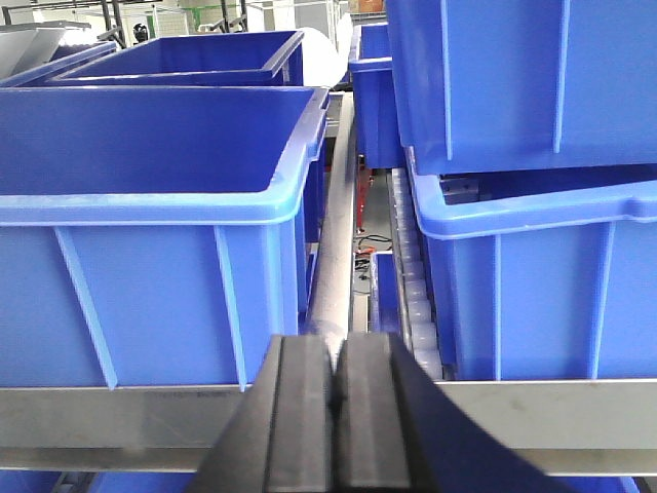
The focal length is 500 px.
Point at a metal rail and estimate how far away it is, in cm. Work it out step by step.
Position in the image: (335, 258)
Opposite edges: (322, 224), (354, 227)
Size in pixels = √((354 − 322)² + (227 − 224)²) = 32 px
Real size ≈ 3.7 cm
Depth = focal length × real size / size in pixels = 500 × 3.7 / 32 = 57.8 cm
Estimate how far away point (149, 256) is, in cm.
32.3
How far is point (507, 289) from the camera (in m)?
0.336
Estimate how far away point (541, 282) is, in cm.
33.2
